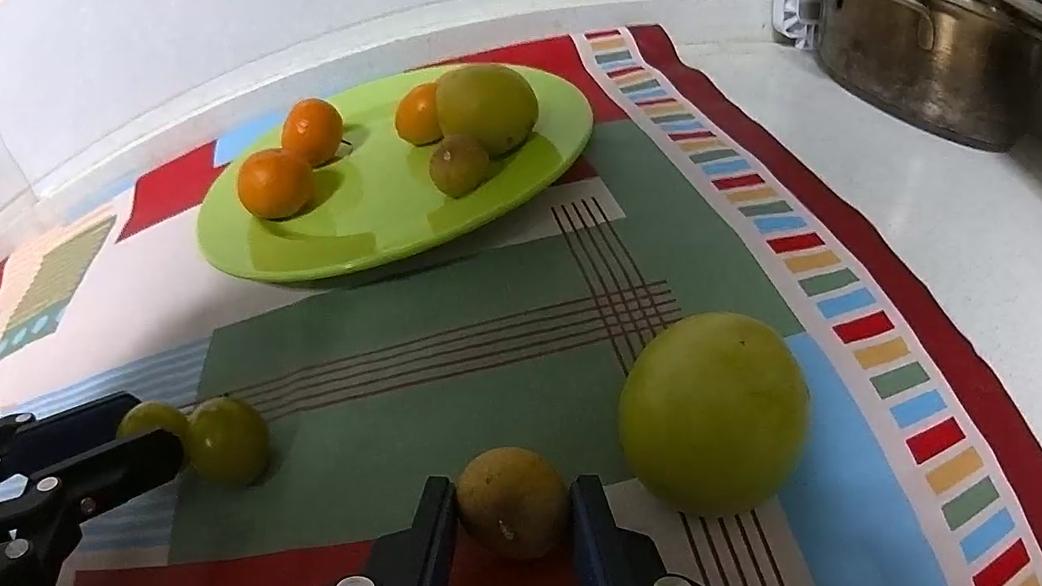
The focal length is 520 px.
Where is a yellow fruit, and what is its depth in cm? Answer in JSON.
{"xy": [511, 495], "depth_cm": 10.5}
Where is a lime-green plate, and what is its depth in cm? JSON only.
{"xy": [376, 211], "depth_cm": 23.5}
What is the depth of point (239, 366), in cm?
18.7
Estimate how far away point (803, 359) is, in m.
0.150
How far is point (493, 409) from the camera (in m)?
0.158
